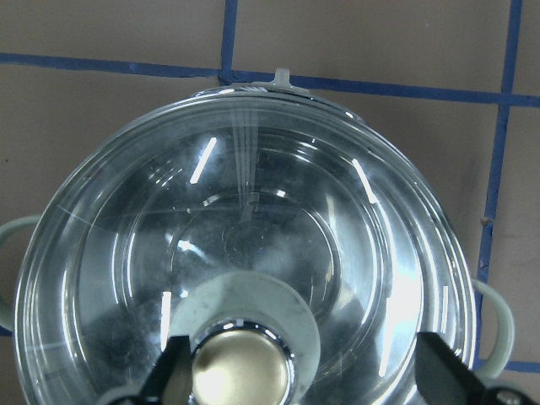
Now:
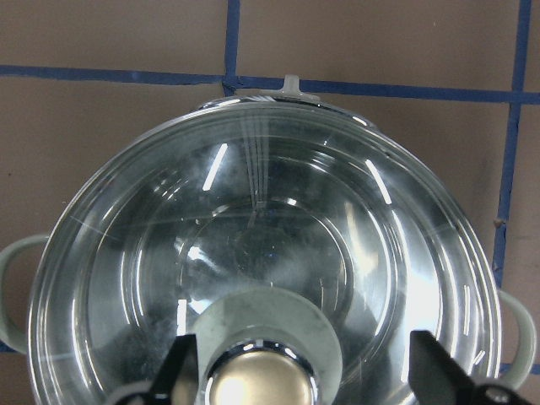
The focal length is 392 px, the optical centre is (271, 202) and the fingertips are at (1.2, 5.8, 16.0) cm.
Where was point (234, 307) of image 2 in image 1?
[216, 290]
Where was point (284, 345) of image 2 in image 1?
[263, 327]
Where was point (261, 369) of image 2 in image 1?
[239, 347]
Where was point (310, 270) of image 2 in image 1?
[298, 261]
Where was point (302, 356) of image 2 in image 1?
[281, 338]
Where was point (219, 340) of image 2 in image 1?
[201, 321]
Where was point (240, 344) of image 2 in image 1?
[220, 323]
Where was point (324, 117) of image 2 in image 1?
[309, 110]
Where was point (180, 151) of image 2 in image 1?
[169, 140]
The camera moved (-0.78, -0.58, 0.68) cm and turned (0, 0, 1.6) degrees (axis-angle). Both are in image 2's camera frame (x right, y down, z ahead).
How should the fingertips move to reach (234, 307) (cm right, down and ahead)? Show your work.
In image 1: (216, 290)
Lens distortion: small
Without the rotation = (216, 290) rotated by (0, 0, -1.6) degrees = (218, 292)
Shift in x = 218 - 234 = -16 px
Pixels from centre = 218 - 271 = -53 px
Depth = (focal length · move right - pixels from centre · move ahead) / shift = (392 · (-0.78) - (-53) · 0.68) / (-16) = (-305.76 - (-36.04)) / (-16) = -269.72 / (-16) = 16.9 cm
Right of the camera = (x - centre x) · depth / focal length = (234 - 271) · 16.9 / 392 = -1.6 cm
Down from the camera = (y - centre y) · depth / focal length = (307 - 202) · 16.9 / 392 = 4.5 cm
Offset = (right, down, depth) - fingertips = (-1.6, 4.5, 16.9) - (1.2, 5.8, 16.0) = (-2.8, -1.3, 0.9) cm
Between the fingers? maybe
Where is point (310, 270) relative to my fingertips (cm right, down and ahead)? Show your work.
In image 1: (298, 261)
Lens distortion: small, but the parallax is too slight for a reliable depth
Depth ≈ 24.8 cm
Right of the camera = (x - centre x) · depth / focal length = (310 - 271) · 24.8 / 392 = 2.5 cm
Down from the camera = (y - centre y) · depth / focal length = (270 - 202) · 24.8 / 392 = 4.3 cm
Offset = (right, down, depth) - fingertips = (2.5, 4.3, 24.8) - (1.2, 5.8, 16.0) = (1.3, -1.5, 8.8) cm
Between the fingers? no
